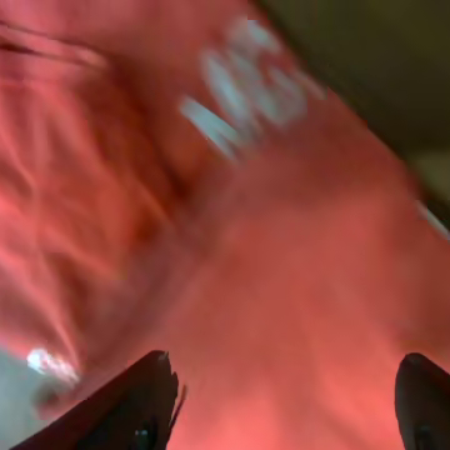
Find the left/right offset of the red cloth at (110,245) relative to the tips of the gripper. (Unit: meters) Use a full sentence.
The sideways correction needed to align the end effector with the red cloth at (110,245) is 0.078 metres left.
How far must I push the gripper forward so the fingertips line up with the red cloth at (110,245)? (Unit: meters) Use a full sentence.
Only counting the approach direction, the red cloth at (110,245) is forward of the fingertip plane by 0.088 metres.
